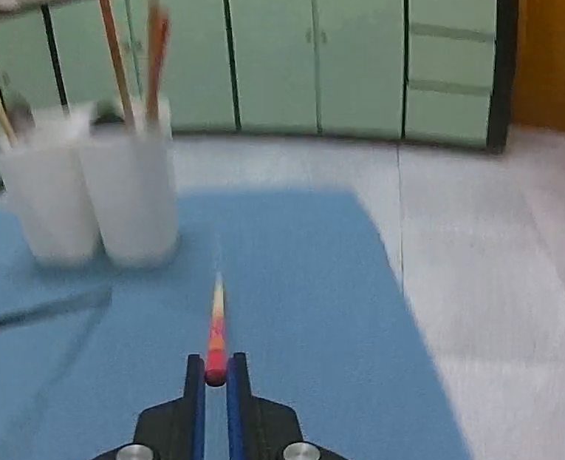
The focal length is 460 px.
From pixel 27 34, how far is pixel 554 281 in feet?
7.72

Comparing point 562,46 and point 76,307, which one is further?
point 562,46

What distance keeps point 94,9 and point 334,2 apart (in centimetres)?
111.5

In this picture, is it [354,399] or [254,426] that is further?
[354,399]

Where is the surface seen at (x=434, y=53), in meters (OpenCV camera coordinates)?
(0.640, -0.715, 1.689)

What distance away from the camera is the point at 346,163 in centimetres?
180.4

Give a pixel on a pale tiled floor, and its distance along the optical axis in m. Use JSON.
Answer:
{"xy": [546, 265], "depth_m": 1.208}

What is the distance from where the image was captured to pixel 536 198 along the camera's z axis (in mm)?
1561

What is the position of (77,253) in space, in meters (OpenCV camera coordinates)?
(-0.185, 0.020, 0.381)

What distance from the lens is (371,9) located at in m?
1.65

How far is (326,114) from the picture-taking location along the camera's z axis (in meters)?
1.94

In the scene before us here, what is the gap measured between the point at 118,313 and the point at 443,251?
3.703 ft

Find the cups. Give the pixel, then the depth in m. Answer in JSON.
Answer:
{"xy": [103, 205], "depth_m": 0.351}

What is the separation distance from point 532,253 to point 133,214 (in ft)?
4.22

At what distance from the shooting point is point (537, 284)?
44.76 inches

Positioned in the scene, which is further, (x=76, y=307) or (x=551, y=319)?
(x=551, y=319)

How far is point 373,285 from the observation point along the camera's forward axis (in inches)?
14.04

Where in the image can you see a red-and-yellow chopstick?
[216, 325]

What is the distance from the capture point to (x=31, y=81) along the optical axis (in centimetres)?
186.3

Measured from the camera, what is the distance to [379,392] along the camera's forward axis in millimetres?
265
